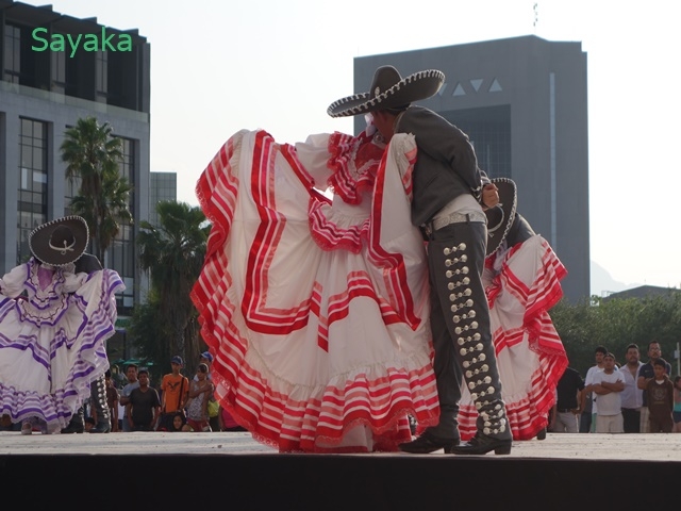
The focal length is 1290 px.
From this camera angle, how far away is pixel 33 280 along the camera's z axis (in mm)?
11859

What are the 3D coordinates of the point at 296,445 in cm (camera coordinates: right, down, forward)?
(-20, 87, 592)

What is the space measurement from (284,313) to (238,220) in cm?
57

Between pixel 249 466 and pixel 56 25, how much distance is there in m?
55.4

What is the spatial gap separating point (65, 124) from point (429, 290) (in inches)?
1996

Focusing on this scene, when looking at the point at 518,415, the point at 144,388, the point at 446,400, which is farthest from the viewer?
the point at 144,388

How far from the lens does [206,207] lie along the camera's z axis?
6.61 metres

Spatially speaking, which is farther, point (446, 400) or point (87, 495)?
point (446, 400)

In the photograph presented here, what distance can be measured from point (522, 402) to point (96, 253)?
128 ft

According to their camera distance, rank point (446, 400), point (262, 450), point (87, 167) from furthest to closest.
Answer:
point (87, 167), point (262, 450), point (446, 400)

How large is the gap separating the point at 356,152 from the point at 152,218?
63804mm

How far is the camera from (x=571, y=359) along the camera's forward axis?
62312mm

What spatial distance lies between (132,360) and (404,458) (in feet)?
134

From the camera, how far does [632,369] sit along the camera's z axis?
580 inches

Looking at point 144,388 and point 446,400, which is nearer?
point 446,400

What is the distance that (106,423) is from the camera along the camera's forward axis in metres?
12.6

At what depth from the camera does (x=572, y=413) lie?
14086 millimetres

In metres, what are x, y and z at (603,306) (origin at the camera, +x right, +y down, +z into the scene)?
(14.05, 2.70, 69.06)

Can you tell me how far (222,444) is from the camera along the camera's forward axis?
8.17 meters

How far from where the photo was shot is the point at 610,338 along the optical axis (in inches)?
2499

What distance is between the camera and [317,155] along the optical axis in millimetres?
6566

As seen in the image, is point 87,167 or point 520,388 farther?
point 87,167

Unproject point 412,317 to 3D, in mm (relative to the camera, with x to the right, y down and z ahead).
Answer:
(327, 284, 5898)
